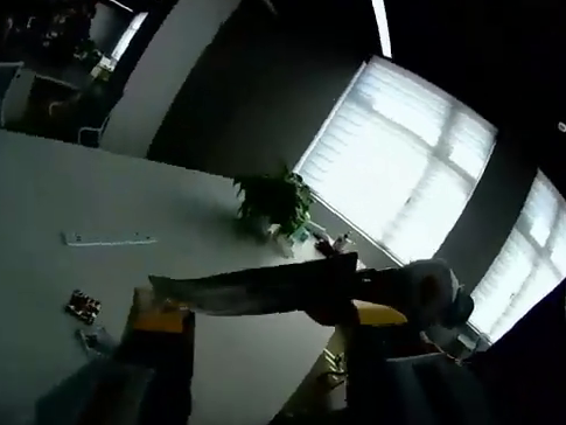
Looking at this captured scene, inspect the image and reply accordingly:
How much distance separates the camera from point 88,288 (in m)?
0.373

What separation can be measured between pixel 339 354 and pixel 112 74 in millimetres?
4023

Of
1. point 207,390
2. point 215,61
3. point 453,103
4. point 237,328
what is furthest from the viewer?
point 215,61

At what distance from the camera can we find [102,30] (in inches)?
138.15

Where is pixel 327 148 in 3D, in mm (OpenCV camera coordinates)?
(496, -695, 2628)

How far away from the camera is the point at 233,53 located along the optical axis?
3053 millimetres

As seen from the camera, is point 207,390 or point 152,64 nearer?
point 207,390

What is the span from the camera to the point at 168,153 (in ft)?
11.294

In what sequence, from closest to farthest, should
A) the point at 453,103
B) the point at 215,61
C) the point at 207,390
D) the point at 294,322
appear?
the point at 207,390 < the point at 294,322 < the point at 453,103 < the point at 215,61

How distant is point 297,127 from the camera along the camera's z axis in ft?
8.814

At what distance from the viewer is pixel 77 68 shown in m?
1.890

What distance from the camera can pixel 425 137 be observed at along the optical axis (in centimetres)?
216.7

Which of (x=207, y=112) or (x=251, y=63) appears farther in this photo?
(x=207, y=112)

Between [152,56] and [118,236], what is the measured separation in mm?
2487

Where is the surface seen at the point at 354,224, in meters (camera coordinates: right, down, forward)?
(0.737, 0.133, 2.476)

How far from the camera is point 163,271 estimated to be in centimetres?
58.9

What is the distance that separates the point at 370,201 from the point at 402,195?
1.118 ft

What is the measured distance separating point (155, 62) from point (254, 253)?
8.175 ft

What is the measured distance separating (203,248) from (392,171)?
2.134 m

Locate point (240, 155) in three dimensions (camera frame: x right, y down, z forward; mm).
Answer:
(-516, -696, 2949)

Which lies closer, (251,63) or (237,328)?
(237,328)

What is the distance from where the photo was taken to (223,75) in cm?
309.8

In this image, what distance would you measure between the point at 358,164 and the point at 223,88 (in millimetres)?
2140
